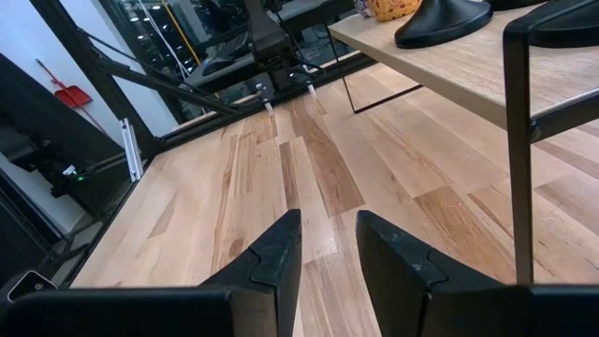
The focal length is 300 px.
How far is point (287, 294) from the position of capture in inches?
2.83

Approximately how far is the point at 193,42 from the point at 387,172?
3843mm

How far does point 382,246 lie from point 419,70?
0.151 m

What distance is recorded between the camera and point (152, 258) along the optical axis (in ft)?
1.287

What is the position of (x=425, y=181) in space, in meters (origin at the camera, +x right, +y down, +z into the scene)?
(0.129, 0.012, 0.326)

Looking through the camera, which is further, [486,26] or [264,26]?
[264,26]

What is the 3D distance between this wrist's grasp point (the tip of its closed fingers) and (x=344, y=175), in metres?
0.282

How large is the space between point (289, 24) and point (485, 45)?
0.934 m

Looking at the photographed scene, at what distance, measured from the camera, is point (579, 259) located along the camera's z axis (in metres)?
0.206

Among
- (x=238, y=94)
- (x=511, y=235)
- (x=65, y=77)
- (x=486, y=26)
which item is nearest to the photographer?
(x=486, y=26)

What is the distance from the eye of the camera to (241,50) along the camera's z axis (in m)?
1.112

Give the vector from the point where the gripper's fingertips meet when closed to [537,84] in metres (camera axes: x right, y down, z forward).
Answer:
(0.088, -0.055, 0.018)

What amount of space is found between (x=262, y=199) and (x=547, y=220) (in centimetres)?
30.5

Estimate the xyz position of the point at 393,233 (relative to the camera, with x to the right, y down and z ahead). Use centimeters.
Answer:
(2.4, 1.8, 8.4)

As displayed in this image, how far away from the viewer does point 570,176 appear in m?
0.265

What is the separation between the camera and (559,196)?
0.827ft

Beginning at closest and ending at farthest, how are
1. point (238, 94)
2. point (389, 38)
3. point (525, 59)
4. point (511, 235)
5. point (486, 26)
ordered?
point (525, 59) → point (486, 26) → point (511, 235) → point (389, 38) → point (238, 94)

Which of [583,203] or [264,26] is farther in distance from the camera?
[264,26]

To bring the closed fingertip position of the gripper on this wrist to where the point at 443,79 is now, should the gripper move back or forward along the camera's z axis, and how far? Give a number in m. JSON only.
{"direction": "forward", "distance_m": 0.058}

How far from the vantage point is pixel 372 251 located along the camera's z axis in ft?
0.283

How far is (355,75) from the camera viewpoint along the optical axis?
69.2 cm

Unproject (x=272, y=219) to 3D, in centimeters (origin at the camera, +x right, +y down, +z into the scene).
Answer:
(-4.0, 6.0, 36.8)

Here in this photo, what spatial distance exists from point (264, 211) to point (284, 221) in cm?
30.2

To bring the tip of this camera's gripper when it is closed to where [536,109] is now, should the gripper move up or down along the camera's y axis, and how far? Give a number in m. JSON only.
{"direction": "up", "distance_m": 0.042}

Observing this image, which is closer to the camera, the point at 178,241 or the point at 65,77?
the point at 178,241

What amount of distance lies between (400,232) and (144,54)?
13.533 feet

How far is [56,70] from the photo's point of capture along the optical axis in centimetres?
319.5
